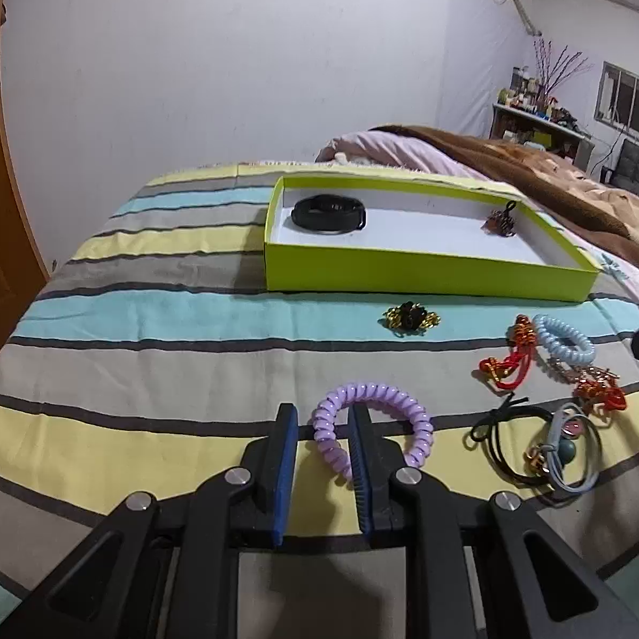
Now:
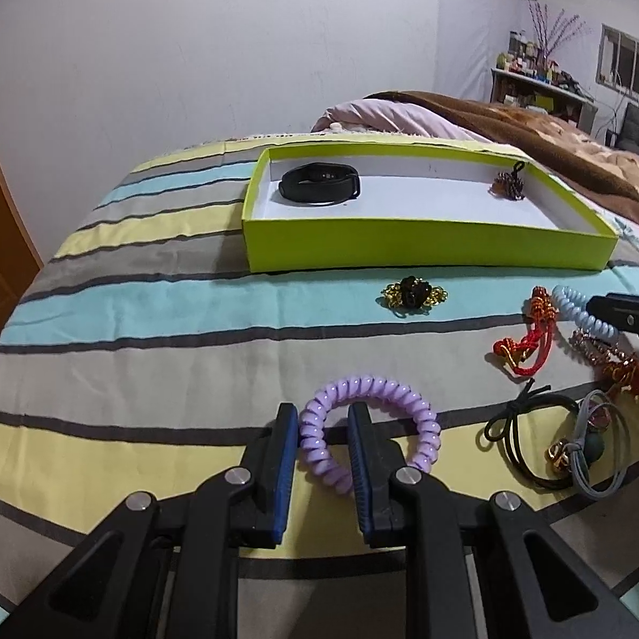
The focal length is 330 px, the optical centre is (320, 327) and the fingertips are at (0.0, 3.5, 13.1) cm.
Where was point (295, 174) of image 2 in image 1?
[306, 203]
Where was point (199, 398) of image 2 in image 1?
[221, 397]
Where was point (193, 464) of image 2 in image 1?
[215, 453]
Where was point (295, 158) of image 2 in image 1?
[306, 188]
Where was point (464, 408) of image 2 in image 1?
[452, 414]
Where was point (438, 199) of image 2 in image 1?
[435, 233]
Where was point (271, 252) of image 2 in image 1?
[286, 273]
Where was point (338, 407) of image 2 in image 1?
[346, 407]
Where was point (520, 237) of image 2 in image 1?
[508, 270]
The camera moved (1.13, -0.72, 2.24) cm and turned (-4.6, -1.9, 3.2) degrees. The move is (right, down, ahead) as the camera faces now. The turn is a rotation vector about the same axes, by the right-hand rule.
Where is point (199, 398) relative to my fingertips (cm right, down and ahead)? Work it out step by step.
In image 1: (221, 397)
Lens distortion: too large to triangulate
Depth by eye ≈ 13.4 cm
Right of the camera ≈ -5.2 cm
Down from the camera ≈ 3.1 cm
Offset = (right, down, depth) - fingertips = (-5.2, 3.1, 13.4) - (0.0, 3.5, 13.1) = (-5.2, -0.4, 0.3) cm
Between the fingers? no
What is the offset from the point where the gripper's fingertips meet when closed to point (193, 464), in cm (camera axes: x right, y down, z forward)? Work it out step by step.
In image 1: (215, 453)
Lens distortion: too large to triangulate
Depth by eye ≈ 11.3 cm
Right of the camera ≈ -4.9 cm
Down from the camera ≈ 5.3 cm
Offset = (right, down, depth) - fingertips = (-4.9, 5.3, 11.3) - (0.0, 3.5, 13.1) = (-4.9, 1.8, -1.8) cm
Between the fingers? maybe
